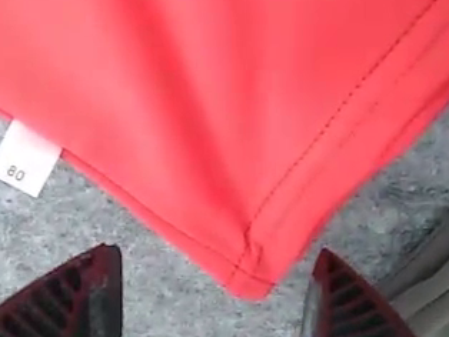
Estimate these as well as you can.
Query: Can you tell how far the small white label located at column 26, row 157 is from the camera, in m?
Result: 0.195 m
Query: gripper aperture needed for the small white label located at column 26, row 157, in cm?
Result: 1.7 cm
